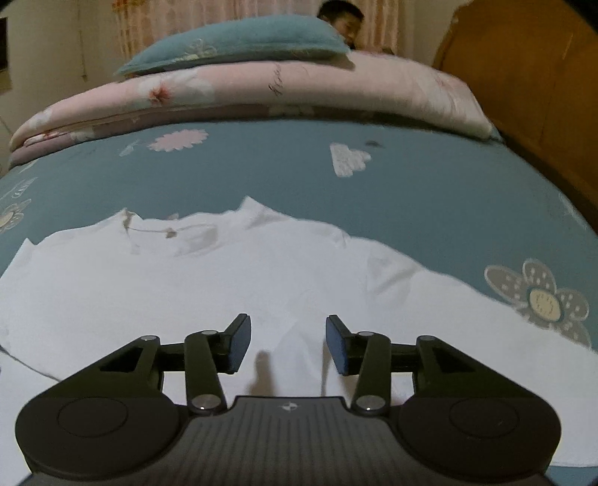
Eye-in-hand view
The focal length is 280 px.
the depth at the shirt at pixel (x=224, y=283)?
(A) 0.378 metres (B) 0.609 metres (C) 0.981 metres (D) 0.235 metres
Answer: D
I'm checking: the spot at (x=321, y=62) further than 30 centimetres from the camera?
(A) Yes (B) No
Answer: A
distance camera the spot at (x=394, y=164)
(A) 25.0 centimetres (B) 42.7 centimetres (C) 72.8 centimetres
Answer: B
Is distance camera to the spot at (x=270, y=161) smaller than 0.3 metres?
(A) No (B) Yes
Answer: A
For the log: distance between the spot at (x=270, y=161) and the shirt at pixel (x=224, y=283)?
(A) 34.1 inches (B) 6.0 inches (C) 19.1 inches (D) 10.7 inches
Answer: D
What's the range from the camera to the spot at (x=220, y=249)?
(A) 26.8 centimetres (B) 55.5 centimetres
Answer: A
